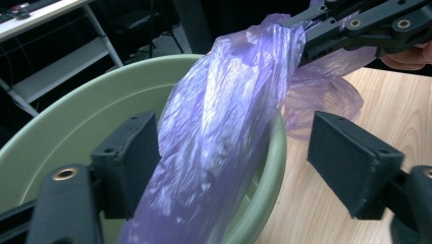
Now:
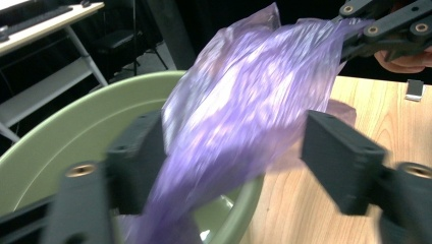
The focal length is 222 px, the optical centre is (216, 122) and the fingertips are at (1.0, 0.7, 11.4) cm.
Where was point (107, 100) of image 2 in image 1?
[119, 82]
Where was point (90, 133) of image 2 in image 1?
[102, 115]
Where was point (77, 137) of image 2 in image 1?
[89, 119]
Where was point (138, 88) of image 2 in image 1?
[151, 72]
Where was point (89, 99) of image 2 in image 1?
[100, 81]
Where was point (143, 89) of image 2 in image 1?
[156, 73]
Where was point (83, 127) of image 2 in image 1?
[95, 109]
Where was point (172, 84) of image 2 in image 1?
[185, 70]
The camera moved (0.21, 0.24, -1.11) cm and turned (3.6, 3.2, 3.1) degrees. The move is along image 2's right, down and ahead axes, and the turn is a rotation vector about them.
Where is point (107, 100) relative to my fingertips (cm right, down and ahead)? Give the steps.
In image 1: (119, 82)
Lens distortion: small
Without the rotation = (119, 82) rotated by (-3.6, -3.2, -3.1) degrees = (103, 101)
Disparity in x = 103 - 107 = -4 px, too small to triangulate
Estimated depth ≈ 24.2 cm
Right of the camera = (x - centre x) · depth / focal length = (107 - 216) · 24.2 / 222 = -11.9 cm
Down from the camera = (y - centre y) · depth / focal length = (100 - 122) · 24.2 / 222 = -2.4 cm
From the fingertips = (right, down, depth) - fingertips = (-11.9, -2.4, 24.2) - (1.0, 0.7, 11.4) = (-12.9, -3.1, 12.8) cm
Would the fingertips close on that exact spot? no
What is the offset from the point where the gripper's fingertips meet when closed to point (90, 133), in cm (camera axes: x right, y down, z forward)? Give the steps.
In image 1: (102, 115)
Lens distortion: small
Without the rotation = (102, 115) rotated by (-3.6, -3.2, -3.1) degrees = (86, 136)
Disparity in x = 86 - 90 = -4 px, too small to triangulate
Estimated depth ≈ 24.0 cm
Right of the camera = (x - centre x) · depth / focal length = (90 - 216) · 24.0 / 222 = -13.6 cm
Down from the camera = (y - centre y) · depth / focal length = (133 - 122) · 24.0 / 222 = 1.2 cm
From the fingertips = (right, down, depth) - fingertips = (-13.6, 1.2, 24.0) - (1.0, 0.7, 11.4) = (-14.6, 0.5, 12.6) cm
Would the fingertips close on that exact spot? no
